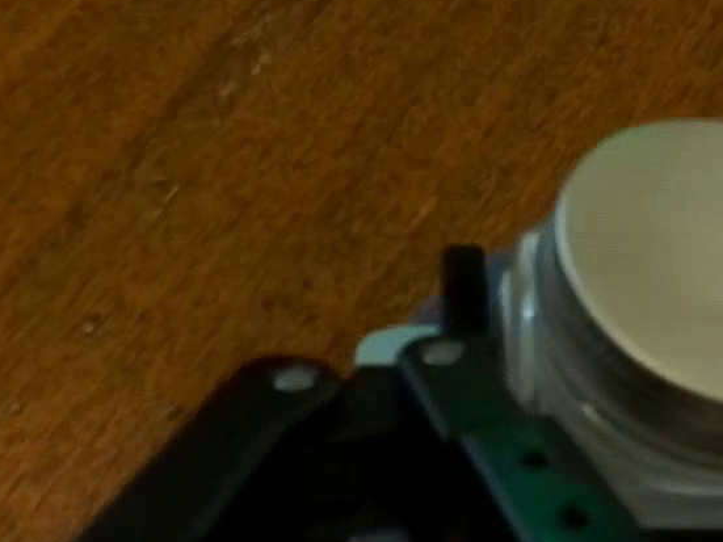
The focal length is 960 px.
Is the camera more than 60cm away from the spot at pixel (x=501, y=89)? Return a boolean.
false
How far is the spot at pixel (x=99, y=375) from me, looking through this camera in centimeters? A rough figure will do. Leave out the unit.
21
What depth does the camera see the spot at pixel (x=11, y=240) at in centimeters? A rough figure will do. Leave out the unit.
23
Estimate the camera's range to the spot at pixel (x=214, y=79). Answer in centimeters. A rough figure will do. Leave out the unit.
25
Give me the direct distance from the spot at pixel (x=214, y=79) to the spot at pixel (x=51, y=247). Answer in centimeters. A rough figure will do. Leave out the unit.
6
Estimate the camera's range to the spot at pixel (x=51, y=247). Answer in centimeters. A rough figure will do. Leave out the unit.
23
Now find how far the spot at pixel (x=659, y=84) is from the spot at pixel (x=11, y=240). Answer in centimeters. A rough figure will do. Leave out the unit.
17
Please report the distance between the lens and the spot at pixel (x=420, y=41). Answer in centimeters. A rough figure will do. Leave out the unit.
26
